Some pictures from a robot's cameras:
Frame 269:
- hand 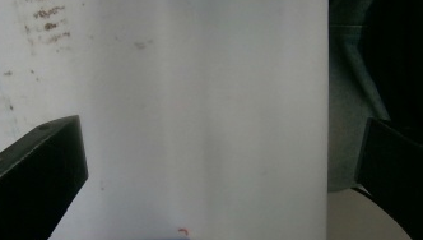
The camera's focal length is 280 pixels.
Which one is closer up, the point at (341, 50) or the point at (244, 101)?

the point at (244, 101)

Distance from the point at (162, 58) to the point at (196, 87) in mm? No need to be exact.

40 mm

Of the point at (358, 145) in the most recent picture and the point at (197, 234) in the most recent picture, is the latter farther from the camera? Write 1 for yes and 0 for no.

0

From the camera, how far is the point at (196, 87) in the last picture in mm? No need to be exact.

250 mm

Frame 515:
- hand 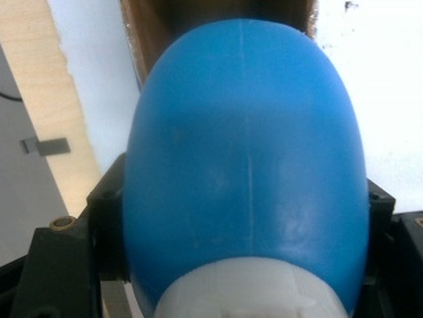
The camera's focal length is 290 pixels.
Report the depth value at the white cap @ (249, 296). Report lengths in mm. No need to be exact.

53 mm

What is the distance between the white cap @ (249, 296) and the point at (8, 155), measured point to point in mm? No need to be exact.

1321 mm

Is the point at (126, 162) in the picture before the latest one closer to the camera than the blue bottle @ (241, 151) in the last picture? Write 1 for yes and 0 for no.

0

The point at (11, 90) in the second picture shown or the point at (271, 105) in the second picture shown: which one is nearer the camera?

the point at (271, 105) in the second picture shown

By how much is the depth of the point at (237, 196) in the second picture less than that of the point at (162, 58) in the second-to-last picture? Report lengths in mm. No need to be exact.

179 mm

